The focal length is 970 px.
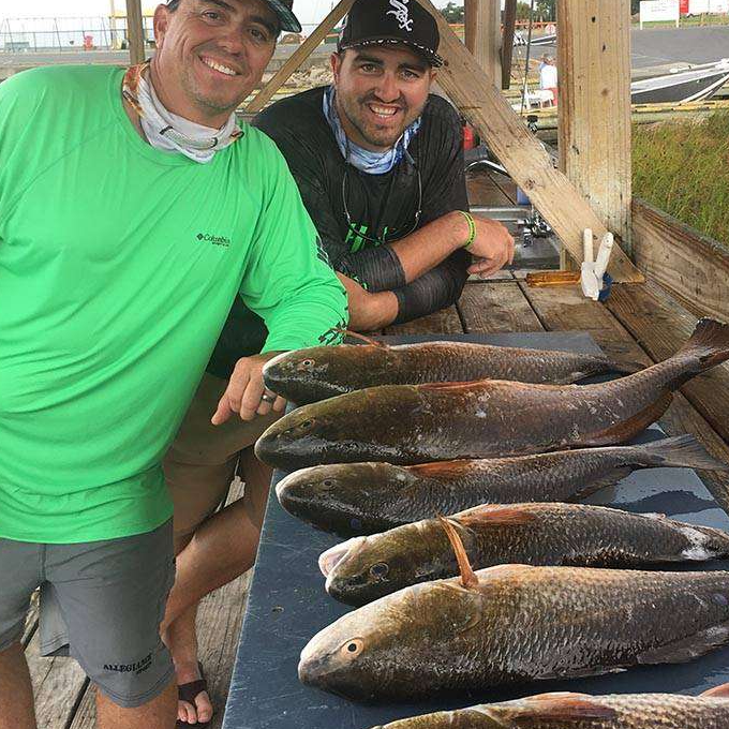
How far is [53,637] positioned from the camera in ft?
10.0

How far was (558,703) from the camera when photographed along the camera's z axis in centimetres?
142

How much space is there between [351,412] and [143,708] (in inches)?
51.0

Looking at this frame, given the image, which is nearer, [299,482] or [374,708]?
[374,708]

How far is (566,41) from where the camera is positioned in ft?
15.4

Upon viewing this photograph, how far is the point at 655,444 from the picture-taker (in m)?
2.38

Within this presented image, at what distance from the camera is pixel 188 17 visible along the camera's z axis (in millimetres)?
2982

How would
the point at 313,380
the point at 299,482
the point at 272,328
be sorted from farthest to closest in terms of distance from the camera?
the point at 272,328
the point at 313,380
the point at 299,482

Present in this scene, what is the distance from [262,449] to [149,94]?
1.24 m

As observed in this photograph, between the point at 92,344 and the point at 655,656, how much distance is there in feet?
5.92

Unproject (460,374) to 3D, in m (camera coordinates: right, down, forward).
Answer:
(0.27, 0.03, 2.76)

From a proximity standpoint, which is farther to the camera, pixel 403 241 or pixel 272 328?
pixel 403 241

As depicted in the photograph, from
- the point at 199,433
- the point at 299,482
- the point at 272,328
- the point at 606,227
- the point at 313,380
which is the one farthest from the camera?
the point at 606,227

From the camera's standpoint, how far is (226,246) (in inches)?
118

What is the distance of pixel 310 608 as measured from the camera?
1.87 metres

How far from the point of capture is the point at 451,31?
4733mm

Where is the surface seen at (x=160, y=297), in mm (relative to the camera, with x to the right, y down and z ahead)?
(-595, -196, 2876)

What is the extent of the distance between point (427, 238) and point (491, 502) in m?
2.09

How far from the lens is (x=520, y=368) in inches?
112

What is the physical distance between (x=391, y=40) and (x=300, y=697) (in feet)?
9.14

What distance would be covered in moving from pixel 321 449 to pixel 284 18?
154 cm

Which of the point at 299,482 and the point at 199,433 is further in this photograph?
the point at 199,433

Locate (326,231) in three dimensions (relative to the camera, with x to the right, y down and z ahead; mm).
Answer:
(-151, -533, 3898)
